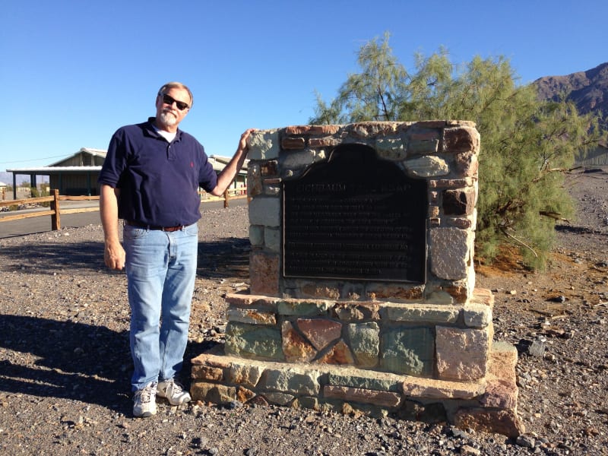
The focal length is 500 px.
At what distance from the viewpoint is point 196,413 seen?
3279 mm

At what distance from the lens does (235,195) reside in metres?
24.5

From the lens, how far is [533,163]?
25.3 feet

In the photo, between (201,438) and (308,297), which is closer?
(201,438)

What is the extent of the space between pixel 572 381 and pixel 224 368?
2627mm

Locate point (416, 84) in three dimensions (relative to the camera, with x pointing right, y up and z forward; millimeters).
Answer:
(1680, 2146, 7500)

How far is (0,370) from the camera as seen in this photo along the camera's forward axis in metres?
3.88

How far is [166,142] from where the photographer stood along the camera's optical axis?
3.19m

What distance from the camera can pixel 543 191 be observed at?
25.7ft

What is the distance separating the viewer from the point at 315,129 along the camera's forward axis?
333 cm

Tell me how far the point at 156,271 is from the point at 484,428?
2.22m

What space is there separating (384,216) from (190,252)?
1305 mm

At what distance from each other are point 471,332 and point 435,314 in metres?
0.24

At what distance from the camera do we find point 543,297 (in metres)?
6.51

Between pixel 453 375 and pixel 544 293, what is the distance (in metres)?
4.23

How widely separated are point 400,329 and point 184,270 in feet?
4.83

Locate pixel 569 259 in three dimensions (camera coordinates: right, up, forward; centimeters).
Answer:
(477, -57, 898)

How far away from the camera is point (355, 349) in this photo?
10.9 feet

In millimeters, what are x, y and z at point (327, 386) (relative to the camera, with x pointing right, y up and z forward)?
(151, -1034, 3266)
